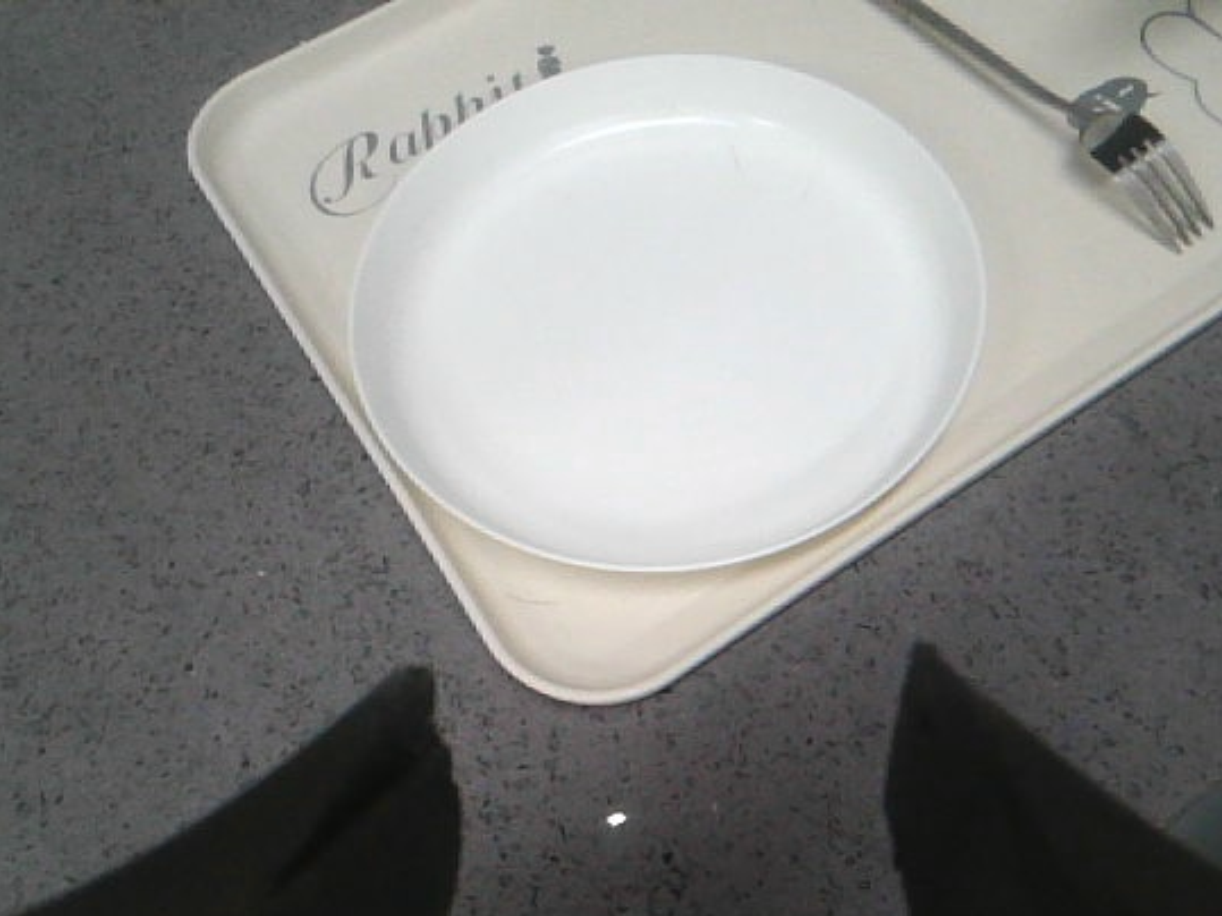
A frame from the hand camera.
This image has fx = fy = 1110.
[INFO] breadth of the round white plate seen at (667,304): 180 mm.
